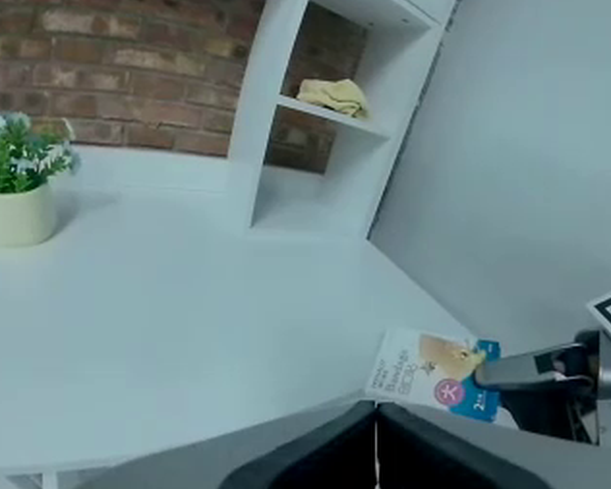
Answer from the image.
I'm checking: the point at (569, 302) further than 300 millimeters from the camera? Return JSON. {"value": true}
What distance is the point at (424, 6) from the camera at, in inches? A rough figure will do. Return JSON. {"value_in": 18}
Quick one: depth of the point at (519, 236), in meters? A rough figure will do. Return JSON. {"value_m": 0.63}
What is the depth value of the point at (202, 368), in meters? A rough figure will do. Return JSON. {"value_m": 0.29}
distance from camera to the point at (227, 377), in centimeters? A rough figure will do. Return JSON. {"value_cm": 29}
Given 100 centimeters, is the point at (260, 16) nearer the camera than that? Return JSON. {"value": true}
